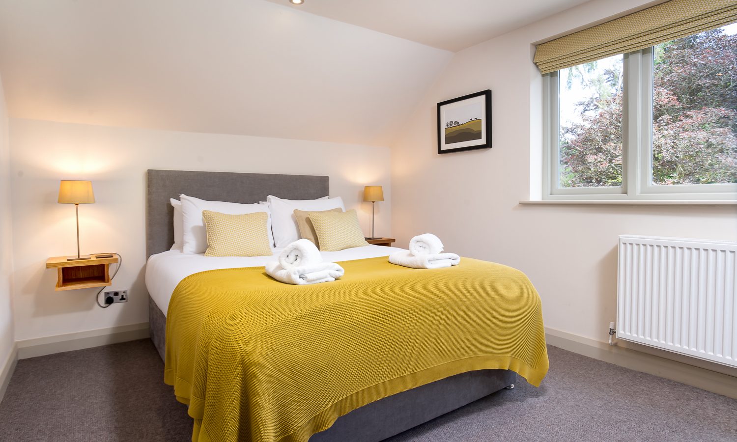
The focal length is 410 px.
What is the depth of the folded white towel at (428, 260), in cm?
223.8
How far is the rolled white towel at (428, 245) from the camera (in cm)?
236.5
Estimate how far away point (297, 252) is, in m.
1.965
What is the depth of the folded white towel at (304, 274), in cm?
186.7
